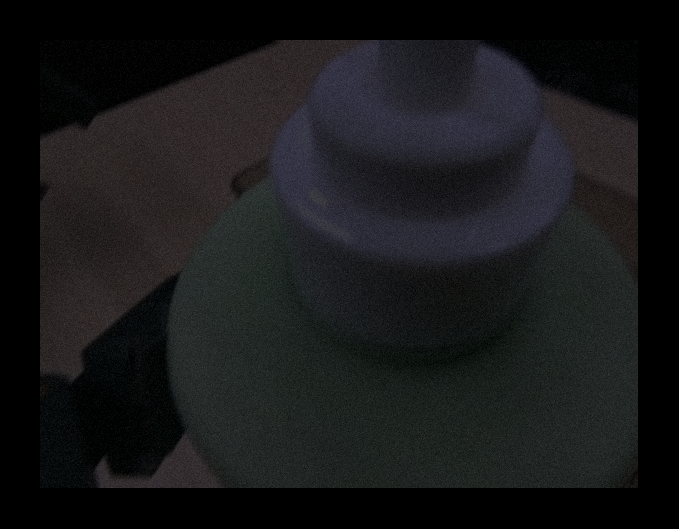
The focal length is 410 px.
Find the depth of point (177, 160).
roughly 40.4 cm
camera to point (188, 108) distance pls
roughly 46.7 cm
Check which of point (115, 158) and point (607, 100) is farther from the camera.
point (607, 100)
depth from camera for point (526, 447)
roughly 5.0 cm
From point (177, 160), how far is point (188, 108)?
roughly 9.9 cm
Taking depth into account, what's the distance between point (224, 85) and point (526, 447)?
roughly 53.3 cm
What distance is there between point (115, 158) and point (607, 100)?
roughly 180.8 cm
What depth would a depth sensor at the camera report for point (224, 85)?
roughly 49.7 cm
